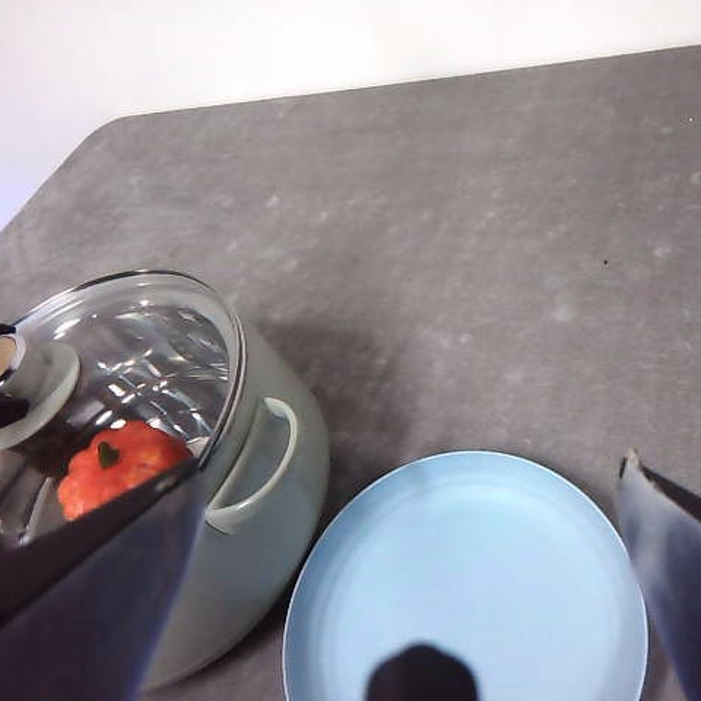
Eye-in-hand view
Looking at this photo, what's the depth of the pumpkin at pixel x=114, y=465? Use mm. Depth: 386 millimeters.
is the pumpkin at pixel x=114, y=465 left of the jaws yes
